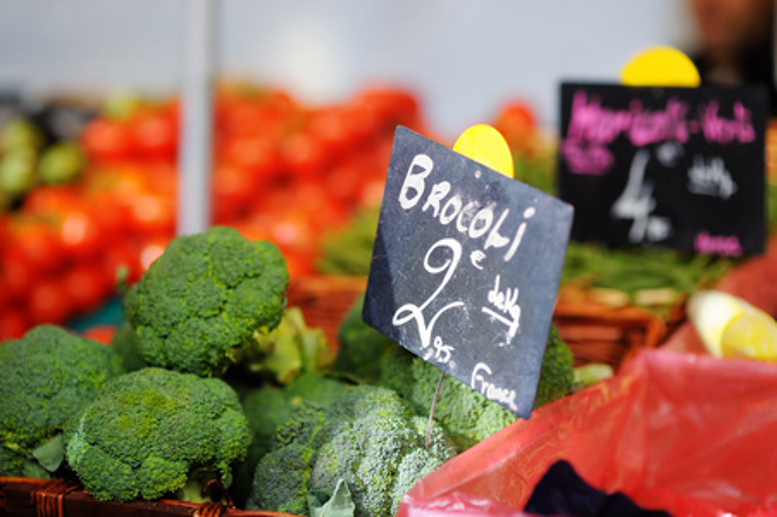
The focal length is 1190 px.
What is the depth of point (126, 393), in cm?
84.3
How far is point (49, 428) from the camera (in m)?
0.873
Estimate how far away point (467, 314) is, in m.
0.837
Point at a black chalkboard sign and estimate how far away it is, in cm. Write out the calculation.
Position in the image: (467, 269)
Endpoints: (405, 128), (526, 417)
Size in pixels = sqrt((526 - 405)**2 + (417 - 128)**2) = 313 px
True size ~ 22.0 cm
Depth = focal length * true size / size in pixels = 1190 * 22.0 / 313 = 83.6 cm
